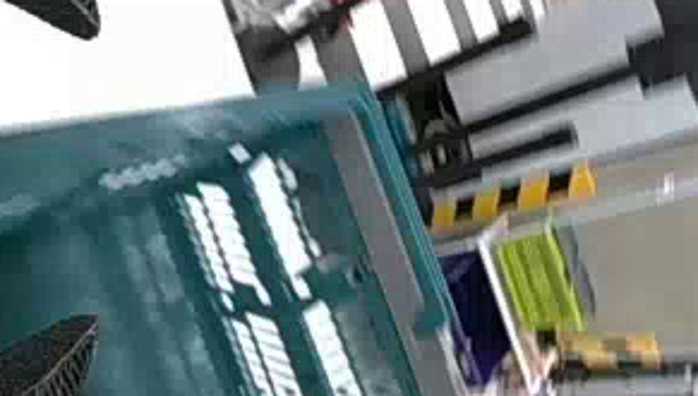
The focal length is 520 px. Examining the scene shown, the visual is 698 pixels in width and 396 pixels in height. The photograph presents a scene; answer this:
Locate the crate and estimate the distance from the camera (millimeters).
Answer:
(39, 274), 381 millimeters

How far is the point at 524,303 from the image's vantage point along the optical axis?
1.821m

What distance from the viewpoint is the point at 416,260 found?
351 millimetres

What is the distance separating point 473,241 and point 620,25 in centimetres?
86.9

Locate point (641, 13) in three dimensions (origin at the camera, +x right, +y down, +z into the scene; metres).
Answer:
(0.950, -0.605, 1.732)

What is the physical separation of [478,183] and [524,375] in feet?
2.735

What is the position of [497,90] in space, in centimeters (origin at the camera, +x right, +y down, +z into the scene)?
(56.7, -41.8, 202.9)

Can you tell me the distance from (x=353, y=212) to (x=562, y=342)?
1966 mm

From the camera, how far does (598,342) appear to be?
201.1 centimetres

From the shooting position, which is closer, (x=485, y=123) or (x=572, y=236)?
(x=485, y=123)

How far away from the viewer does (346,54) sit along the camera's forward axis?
95.93 inches

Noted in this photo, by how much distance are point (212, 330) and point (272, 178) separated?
0.586 feet

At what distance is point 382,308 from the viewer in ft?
1.235

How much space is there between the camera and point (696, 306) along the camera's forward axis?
1826 mm

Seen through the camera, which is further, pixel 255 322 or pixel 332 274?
pixel 255 322

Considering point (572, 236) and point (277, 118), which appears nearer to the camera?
point (277, 118)

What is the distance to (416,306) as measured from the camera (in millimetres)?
359

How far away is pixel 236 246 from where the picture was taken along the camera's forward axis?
0.446m
